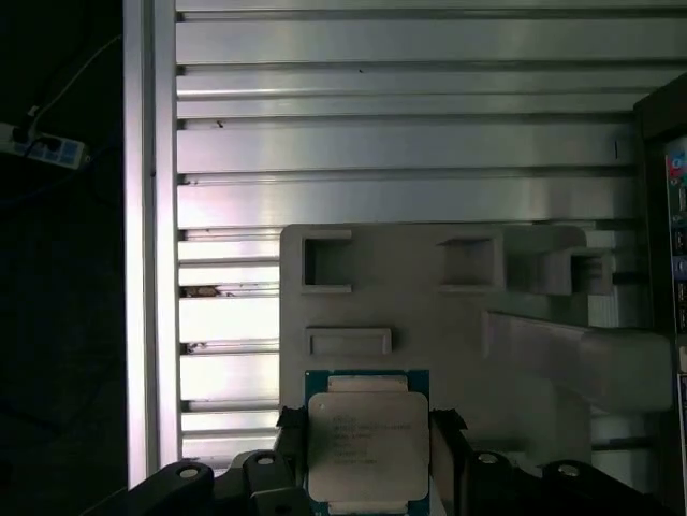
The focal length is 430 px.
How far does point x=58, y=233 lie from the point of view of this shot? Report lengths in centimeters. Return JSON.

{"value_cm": 108.8}

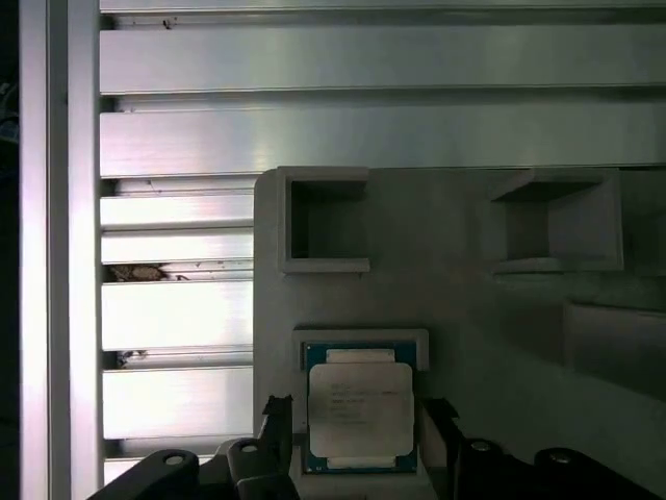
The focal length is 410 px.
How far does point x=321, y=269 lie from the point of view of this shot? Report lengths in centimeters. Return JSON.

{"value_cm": 14.8}

